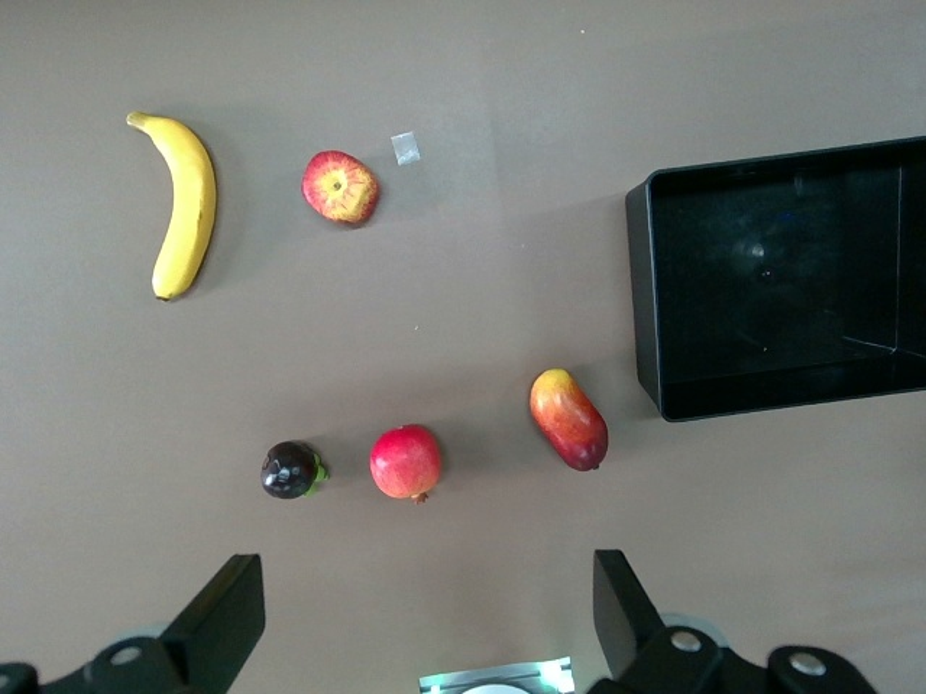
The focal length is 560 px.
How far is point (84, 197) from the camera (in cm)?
59.5
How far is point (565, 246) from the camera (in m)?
0.61
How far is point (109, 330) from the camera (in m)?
0.62
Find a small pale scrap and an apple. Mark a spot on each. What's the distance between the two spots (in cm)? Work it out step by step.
Small pale scrap: pixel (405, 146), depth ≈ 59.0 cm
Apple: pixel (343, 188), depth ≈ 53.9 cm
Gap in the image plane ≈ 8.0 cm
Depth gap = 59.0 - 53.9 = 5.1 cm
Distance = √(gap in the image plane² + depth gap²) = √(8.0² + 5.1²) = 9.5 cm
